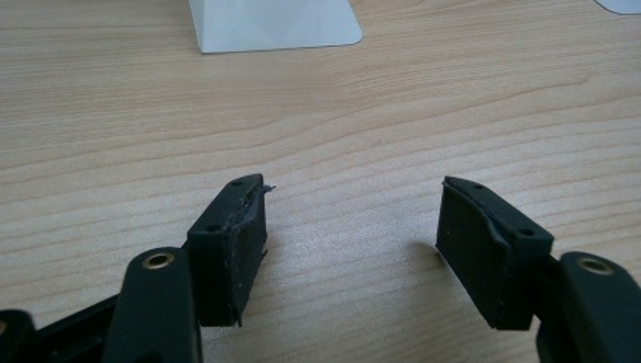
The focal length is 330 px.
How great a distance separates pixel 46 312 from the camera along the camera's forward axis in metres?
0.093

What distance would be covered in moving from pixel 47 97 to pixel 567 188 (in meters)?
0.218

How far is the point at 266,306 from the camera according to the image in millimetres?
96

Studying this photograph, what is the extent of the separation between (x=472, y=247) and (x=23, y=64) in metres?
0.203

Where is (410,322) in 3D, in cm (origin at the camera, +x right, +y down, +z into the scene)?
(2.6, 4.1, 9.5)

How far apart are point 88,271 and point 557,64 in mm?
227

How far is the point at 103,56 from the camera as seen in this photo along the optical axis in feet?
0.520

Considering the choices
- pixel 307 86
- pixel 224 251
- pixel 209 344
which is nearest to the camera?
pixel 224 251

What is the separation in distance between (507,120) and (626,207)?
0.054 m

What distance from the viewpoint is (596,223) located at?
0.117m

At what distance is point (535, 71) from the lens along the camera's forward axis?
16.7cm

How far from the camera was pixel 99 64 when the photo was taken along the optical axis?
155 millimetres

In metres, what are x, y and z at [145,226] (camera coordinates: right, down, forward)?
(-0.058, 0.015, 0.109)

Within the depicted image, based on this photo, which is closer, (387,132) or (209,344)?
(209,344)

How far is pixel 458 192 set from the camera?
8.4cm

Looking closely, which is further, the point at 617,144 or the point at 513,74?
the point at 513,74

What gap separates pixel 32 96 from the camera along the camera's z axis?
0.141 meters

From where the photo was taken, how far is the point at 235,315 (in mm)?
70

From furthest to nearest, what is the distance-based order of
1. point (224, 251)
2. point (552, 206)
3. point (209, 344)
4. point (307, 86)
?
point (307, 86)
point (552, 206)
point (209, 344)
point (224, 251)

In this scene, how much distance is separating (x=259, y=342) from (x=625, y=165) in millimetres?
157

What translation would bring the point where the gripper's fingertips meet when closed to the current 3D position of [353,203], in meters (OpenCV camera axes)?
(0.002, 0.000, 0.004)

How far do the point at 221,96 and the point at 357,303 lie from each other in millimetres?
105

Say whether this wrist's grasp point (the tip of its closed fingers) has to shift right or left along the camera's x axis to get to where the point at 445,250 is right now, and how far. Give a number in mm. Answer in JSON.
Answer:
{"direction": "right", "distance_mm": 29}

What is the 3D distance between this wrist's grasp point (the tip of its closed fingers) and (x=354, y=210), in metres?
0.004

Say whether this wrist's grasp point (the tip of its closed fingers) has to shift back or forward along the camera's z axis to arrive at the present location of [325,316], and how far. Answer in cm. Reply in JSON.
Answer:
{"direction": "back", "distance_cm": 1.8}

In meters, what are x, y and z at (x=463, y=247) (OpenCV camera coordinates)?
(0.036, 0.016, 0.082)

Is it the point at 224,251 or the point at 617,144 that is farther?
the point at 617,144
